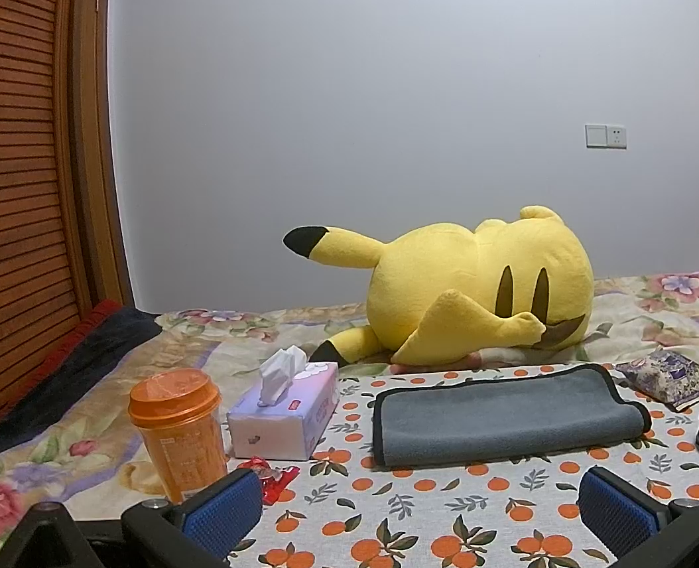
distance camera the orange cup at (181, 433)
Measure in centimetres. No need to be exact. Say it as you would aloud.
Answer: thirty-seven centimetres
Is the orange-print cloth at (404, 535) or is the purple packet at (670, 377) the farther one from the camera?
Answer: the purple packet
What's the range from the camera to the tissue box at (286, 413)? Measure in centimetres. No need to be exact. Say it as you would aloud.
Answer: fifty centimetres
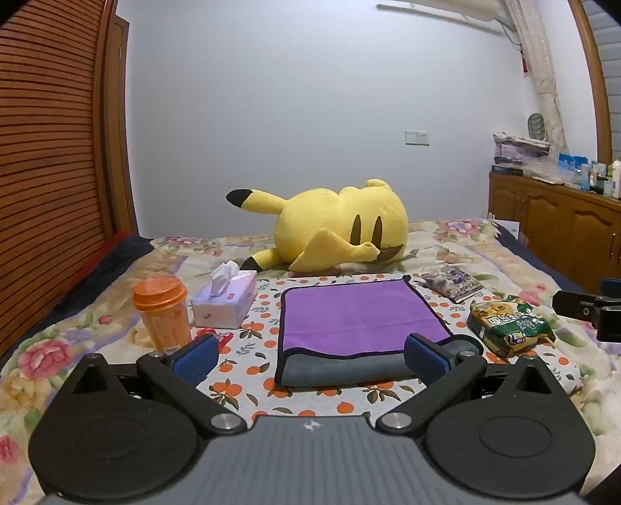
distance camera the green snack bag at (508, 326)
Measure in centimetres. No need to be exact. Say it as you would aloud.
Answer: thirty-nine centimetres
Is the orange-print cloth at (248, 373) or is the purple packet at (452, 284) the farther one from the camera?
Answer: the purple packet
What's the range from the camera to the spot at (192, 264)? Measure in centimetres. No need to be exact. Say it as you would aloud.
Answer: eighty-seven centimetres
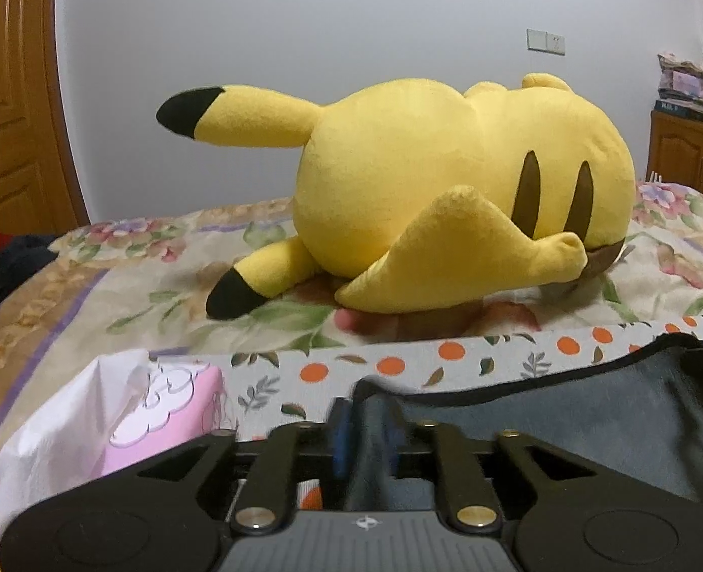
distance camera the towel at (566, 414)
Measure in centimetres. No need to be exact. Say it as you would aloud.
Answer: twenty centimetres
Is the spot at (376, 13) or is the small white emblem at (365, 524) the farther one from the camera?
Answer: the spot at (376, 13)
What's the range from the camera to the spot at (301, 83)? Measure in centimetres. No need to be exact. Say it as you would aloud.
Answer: one hundred twenty-two centimetres
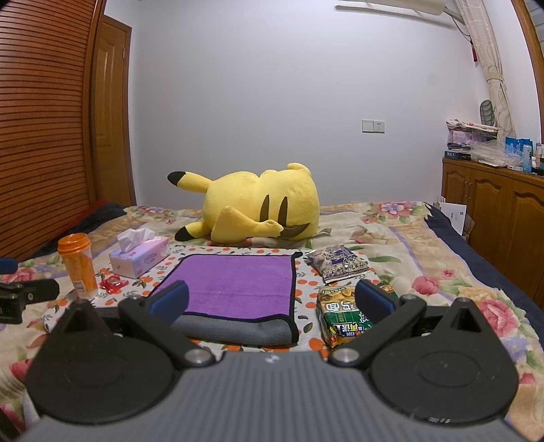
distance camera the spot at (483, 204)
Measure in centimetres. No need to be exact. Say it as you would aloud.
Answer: one hundred twelve centimetres
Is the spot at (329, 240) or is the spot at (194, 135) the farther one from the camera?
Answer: the spot at (194, 135)
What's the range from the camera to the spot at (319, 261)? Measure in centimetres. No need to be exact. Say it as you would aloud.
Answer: fifty-seven centimetres
